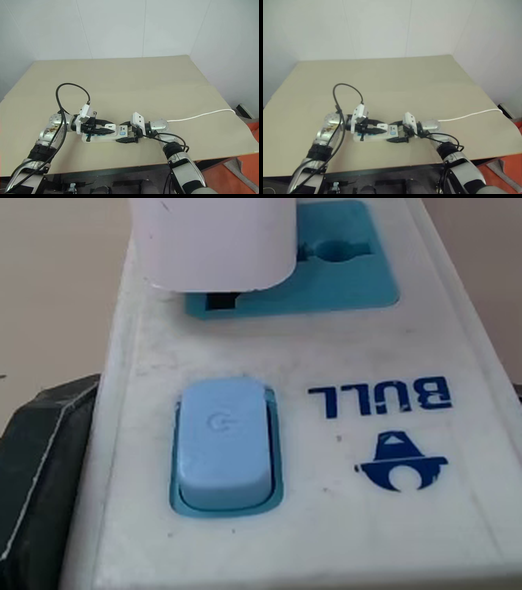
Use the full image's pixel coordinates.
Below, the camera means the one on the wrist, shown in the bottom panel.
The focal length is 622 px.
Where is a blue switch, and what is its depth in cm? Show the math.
Location: (221, 441)
Endpoints: (226, 379), (226, 517)
Size in pixels = 517 - 379 = 138 px
Physical size ≈ 1.7 cm
Distance from the camera = focal length * physical size / size in pixels = 622 * 1.7 / 138 = 7.7 cm
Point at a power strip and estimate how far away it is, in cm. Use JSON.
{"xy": [295, 356], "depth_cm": 8.6}
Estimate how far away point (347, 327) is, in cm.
8.9
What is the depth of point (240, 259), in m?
0.085
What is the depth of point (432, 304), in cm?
9.3
